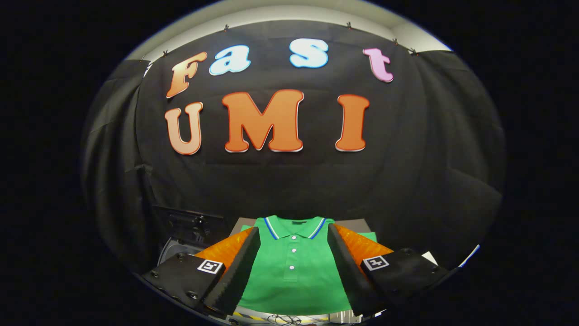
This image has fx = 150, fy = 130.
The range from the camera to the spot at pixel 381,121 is 634 millimetres.
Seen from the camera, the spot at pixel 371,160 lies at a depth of 712 millimetres.
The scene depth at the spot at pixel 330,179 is 743 millimetres.
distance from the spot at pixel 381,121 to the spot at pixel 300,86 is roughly 460 millimetres
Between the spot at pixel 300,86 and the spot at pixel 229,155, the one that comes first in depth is the spot at pixel 300,86.
